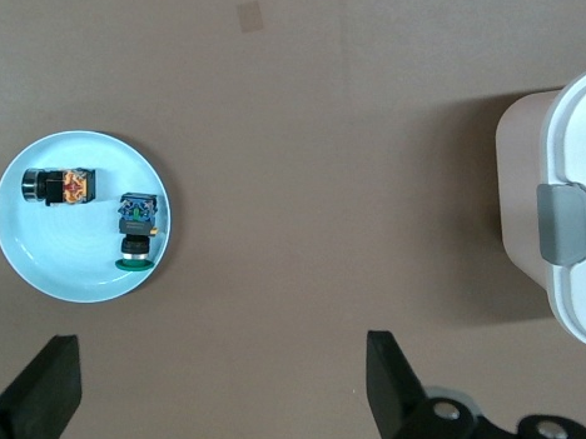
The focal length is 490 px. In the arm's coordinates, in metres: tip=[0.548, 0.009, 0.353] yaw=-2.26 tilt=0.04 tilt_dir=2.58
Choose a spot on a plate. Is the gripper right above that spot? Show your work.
Plate: at (61, 248)
Going straight down, the gripper lands at: (246, 175)
Offset right in the picture ≈ -0.204 m
Offset up in the picture ≈ -0.076 m
Picture right, in the arm's axes = (cos(yaw), sin(yaw)) = (cos(-2.26), sin(-2.26)) = (-0.636, -0.772)
Picture up, in the arm's axes = (-sin(yaw), cos(yaw)) = (0.772, -0.636)
Move = offset right × picture right + offset up × picture up = -0.204 × (-0.636, -0.772) + (-0.076) × (0.772, -0.636) = (0.071, 0.206) m
New position = tip + move = (0.548, 0.009) + (0.071, 0.206) = (0.619, 0.215) m
Length of the move = √(0.071² + 0.206²) = 0.218 m
Lined up (within 0.02 m)? 0.218 ≥ 0.02, so no
